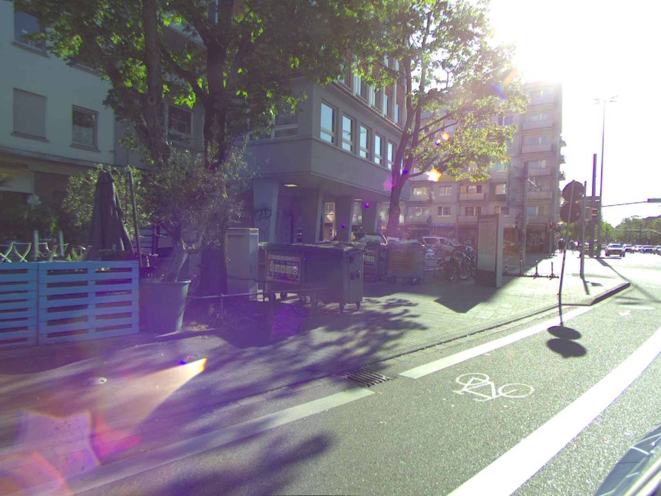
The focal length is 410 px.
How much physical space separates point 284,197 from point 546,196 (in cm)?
3742

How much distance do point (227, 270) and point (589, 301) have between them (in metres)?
9.20

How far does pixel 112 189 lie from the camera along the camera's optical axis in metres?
7.75

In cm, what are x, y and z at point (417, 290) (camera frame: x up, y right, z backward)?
(-114, 245, -1165)

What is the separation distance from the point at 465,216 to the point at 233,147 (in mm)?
53187

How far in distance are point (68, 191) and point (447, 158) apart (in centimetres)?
1340

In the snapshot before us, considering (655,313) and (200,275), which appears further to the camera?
(655,313)

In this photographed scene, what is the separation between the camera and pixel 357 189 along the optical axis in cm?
2343

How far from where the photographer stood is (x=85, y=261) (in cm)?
529

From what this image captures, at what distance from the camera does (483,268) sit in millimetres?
14467

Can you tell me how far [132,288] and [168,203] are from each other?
1294mm

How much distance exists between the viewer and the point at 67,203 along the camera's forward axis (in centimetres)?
757

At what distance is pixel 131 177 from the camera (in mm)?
7351

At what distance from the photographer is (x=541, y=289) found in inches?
487

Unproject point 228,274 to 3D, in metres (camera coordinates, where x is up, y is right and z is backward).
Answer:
(-0.49, -2.01, -8.01)

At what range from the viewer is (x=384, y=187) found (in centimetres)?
2478

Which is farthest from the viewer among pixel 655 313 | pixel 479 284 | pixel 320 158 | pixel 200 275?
pixel 320 158

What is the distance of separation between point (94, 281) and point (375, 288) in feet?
26.3

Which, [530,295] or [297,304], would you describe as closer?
[297,304]

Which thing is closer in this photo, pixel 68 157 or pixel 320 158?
pixel 68 157

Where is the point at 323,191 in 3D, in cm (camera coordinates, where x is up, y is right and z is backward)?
(305, -39, -2276)

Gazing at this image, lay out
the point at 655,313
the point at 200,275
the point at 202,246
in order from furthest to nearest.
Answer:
1. the point at 655,313
2. the point at 200,275
3. the point at 202,246

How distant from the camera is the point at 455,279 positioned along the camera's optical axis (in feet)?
50.0
